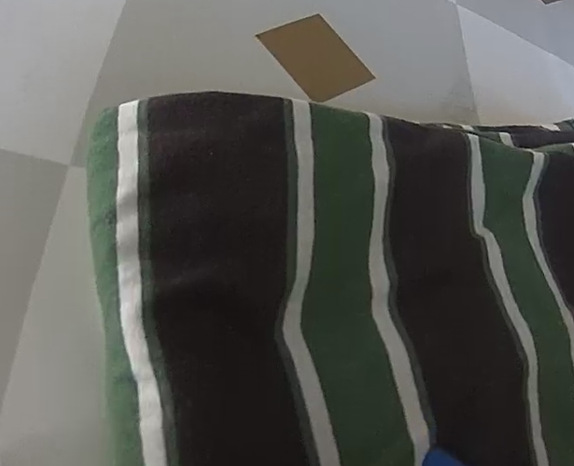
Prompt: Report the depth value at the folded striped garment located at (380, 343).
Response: Roughly 18.2 centimetres.

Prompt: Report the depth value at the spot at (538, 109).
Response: Roughly 33.8 centimetres.

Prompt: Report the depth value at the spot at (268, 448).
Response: Roughly 15.1 centimetres.

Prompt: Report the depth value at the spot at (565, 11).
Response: Roughly 43.2 centimetres.

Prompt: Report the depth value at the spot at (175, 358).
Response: Roughly 15.3 centimetres.

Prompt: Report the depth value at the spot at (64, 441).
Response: Roughly 15.5 centimetres.

